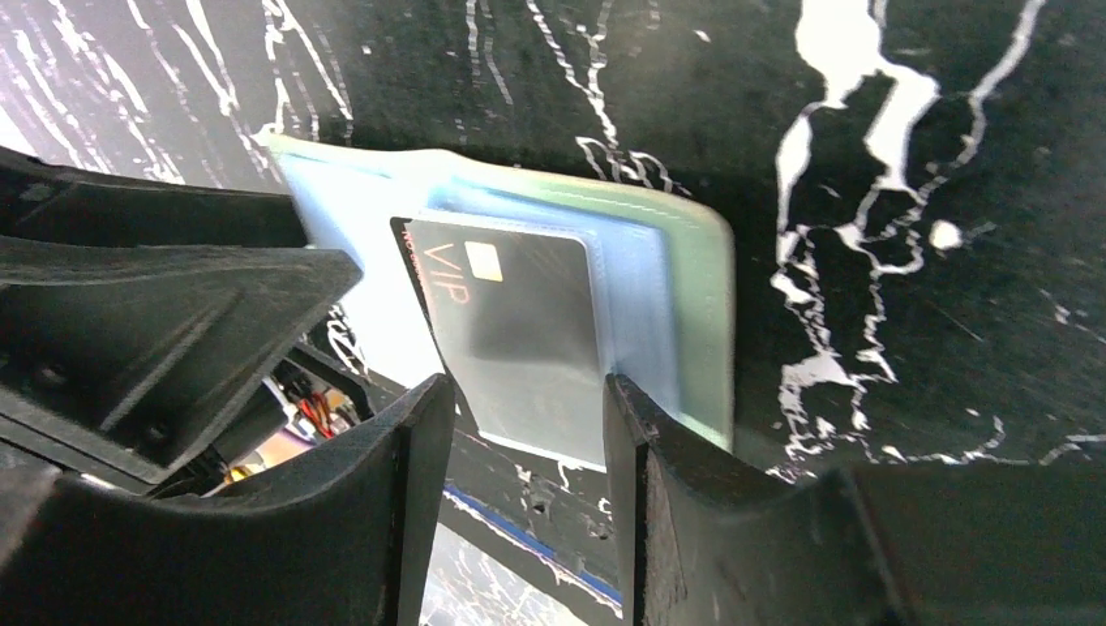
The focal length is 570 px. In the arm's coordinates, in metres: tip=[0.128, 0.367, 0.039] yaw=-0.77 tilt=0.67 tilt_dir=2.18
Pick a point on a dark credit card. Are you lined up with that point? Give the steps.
Dark credit card: at (521, 326)
Spot straight below the gripper: (544, 365)
Offset right in the picture ≈ -0.008 m
Offset up in the picture ≈ 0.012 m
Picture right, in the arm's axes = (cos(yaw), sin(yaw)) = (cos(-0.77), sin(-0.77)) = (0.718, -0.696)
Picture up, in the arm's axes = (-sin(yaw), cos(yaw)) = (0.696, 0.718)
Move = offset right × picture right + offset up × picture up = -0.008 × (0.718, -0.696) + 0.012 × (0.696, 0.718) = (0.003, 0.014) m
New position = tip + move = (0.128, 0.367) + (0.003, 0.014) = (0.131, 0.381) m
Length of the move = √(0.003² + 0.014²) = 0.014 m
Lined up (within 0.02 m)? 0.014 < 0.02, so yes
